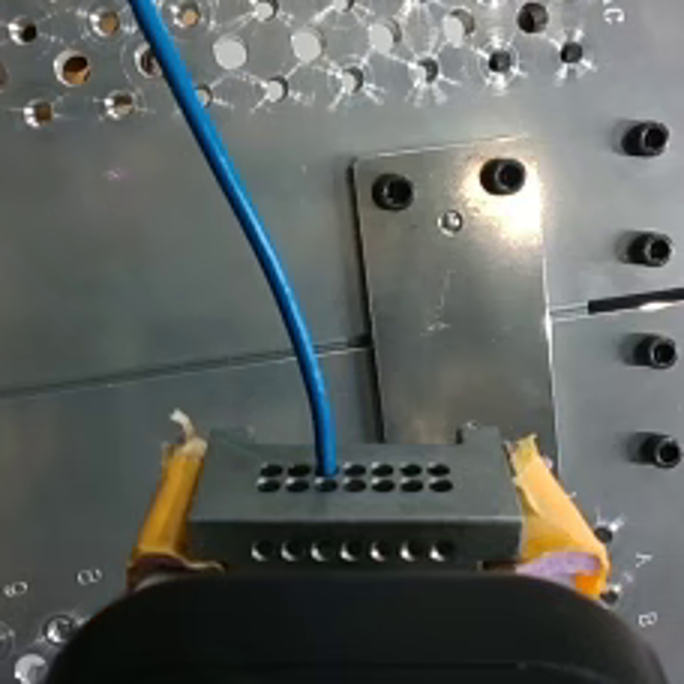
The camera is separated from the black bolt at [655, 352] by 10.3 inches.
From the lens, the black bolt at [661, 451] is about 10.5 inches away.
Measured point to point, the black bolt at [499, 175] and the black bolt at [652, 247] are 2.0 inches apart.
